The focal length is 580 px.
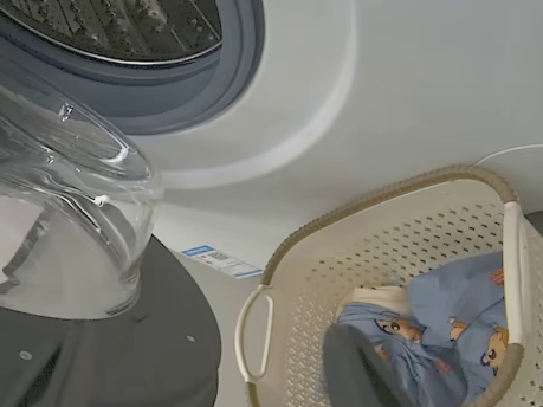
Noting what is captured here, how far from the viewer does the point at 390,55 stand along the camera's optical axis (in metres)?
0.41

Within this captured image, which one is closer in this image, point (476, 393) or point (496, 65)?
point (496, 65)

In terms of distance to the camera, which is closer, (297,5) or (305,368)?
(297,5)

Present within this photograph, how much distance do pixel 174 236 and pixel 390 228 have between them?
0.30 metres

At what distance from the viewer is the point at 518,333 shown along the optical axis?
0.39 m

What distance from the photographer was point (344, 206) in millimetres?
591

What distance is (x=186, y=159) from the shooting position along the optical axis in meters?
0.61

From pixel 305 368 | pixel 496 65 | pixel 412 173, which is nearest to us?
pixel 496 65

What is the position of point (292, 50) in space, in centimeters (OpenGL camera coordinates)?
(1.5, 11.0, -44.2)

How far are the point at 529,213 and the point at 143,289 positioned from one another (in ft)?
1.20

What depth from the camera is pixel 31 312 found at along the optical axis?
0.964 ft

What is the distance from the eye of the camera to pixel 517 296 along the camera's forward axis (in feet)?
1.31

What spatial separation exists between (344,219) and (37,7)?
383mm

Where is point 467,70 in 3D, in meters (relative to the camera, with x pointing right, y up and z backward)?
(0.126, 0.085, -0.407)

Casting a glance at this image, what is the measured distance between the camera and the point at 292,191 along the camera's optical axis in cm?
60.5

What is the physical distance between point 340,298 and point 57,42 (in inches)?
16.19

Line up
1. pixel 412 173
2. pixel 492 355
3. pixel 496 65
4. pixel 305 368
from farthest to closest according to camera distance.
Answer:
pixel 305 368 > pixel 412 173 > pixel 492 355 > pixel 496 65

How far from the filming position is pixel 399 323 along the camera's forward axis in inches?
20.72

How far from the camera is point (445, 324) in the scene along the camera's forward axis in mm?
481

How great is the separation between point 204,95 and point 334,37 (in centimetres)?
14.3

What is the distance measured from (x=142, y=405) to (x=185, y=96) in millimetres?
306

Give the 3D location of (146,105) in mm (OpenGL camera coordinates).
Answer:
(-120, 93, -561)
